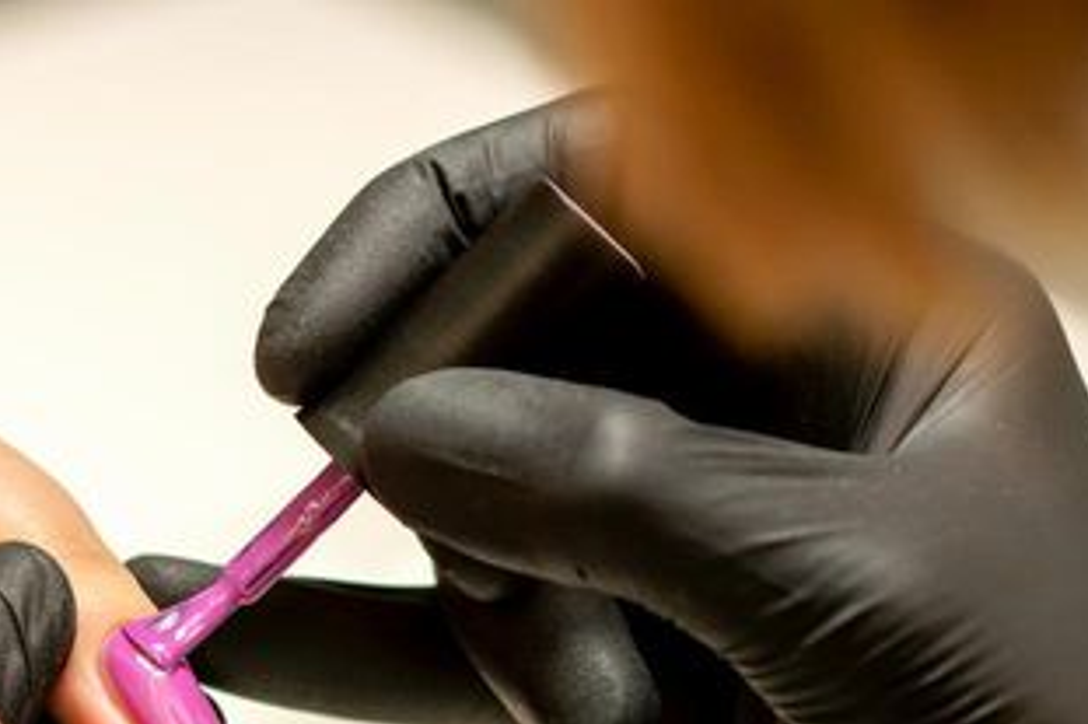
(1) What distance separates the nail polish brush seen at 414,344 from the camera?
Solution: About 36.8 cm.
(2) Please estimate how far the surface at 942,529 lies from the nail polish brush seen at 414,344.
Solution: About 5.1 cm.
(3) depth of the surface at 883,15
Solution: About 28.2 cm.
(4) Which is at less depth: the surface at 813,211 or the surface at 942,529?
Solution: The surface at 813,211.
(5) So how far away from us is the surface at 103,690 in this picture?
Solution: About 36.9 cm.
